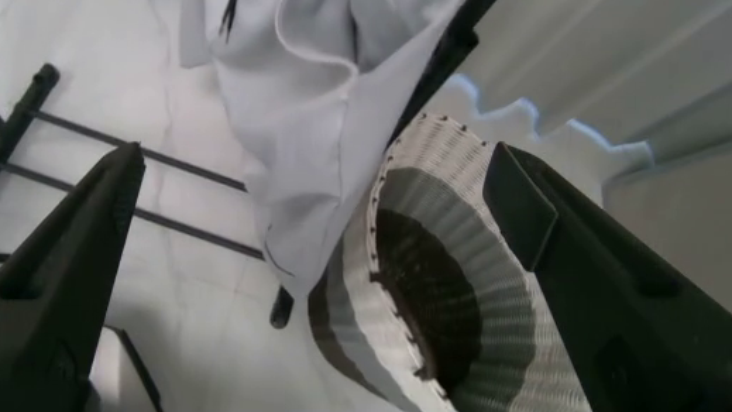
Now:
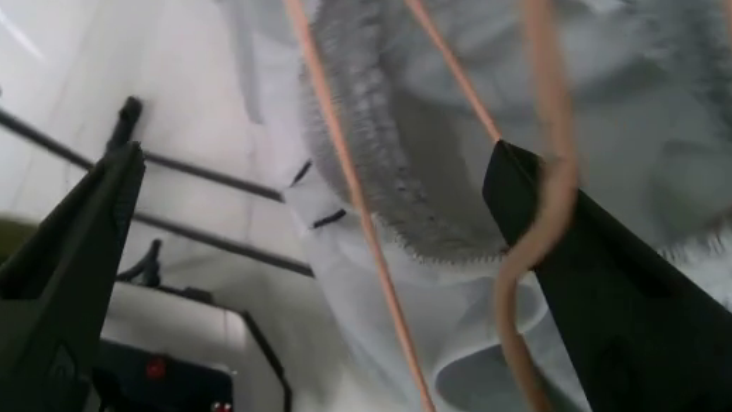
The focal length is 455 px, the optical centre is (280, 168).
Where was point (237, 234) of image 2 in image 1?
[148, 204]
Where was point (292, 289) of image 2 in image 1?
[200, 258]
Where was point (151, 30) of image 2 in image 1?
[76, 11]
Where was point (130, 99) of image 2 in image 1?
[47, 66]
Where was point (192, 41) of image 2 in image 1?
[117, 26]
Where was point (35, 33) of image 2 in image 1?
out of view
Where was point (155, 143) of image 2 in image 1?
[69, 111]
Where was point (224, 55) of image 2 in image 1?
[148, 41]
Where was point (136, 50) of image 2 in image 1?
[58, 26]
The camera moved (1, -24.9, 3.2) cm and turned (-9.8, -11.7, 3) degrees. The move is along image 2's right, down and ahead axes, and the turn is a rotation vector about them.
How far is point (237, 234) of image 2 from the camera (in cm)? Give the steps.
Same point in image 1: (148, 204)
Lens distortion: small
Without the rotation = (148, 204) rotated by (9.8, 11.7, -3) degrees = (244, 130)
Shift in y = 130 − 234 = -104 px
Pixels from centre = 130 − 168 = -38 px
Depth = (focal length × move down − pixels from centre × move ahead) ÷ shift = (455 × (-24.9) − (-38) × 3.2) ÷ (-104) = (-11329.5 − (-121.6)) ÷ (-104) = -11207.9 ÷ (-104) = 107.8 cm
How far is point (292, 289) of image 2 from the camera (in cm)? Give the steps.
Same point in image 1: (200, 258)
Lens distortion: small
Without the rotation = (200, 258) rotated by (9.8, 11.7, -3) degrees = (297, 180)
Shift in y = 180 − 289 = -109 px
Pixels from centre = 180 − 168 = 12 px
Depth = (focal length × move down − pixels from centre × move ahead) ÷ shift = (455 × (-24.9) − 12 × 3.2) ÷ (-109) = (-11329.5 − 38.4) ÷ (-109) = -11367.9 ÷ (-109) = 104.3 cm
